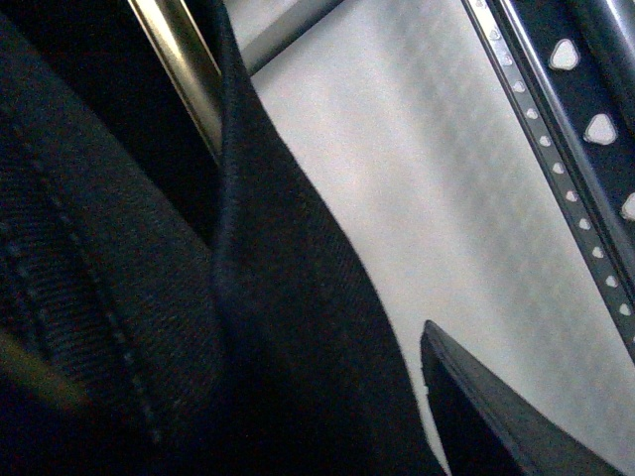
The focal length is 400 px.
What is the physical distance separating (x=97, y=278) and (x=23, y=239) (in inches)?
0.48

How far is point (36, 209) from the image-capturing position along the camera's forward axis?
0.06 meters

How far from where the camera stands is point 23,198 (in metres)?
0.06

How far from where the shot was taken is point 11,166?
63 mm

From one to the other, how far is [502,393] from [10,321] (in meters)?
0.08

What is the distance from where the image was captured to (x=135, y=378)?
0.211ft

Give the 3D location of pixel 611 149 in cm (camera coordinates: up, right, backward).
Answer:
(5.4, 16.9, -22.5)

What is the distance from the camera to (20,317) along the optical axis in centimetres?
6.0

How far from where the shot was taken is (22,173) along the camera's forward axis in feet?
0.21

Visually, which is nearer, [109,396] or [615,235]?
[109,396]

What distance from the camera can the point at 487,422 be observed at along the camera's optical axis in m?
0.07

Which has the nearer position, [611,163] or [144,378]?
[144,378]

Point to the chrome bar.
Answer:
[184, 59]

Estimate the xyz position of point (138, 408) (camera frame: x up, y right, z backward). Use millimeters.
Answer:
(-27, -29, -63)

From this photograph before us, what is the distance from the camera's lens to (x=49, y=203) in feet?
0.21

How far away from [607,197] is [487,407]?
0.22 metres

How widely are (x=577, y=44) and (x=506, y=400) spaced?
0.759 ft
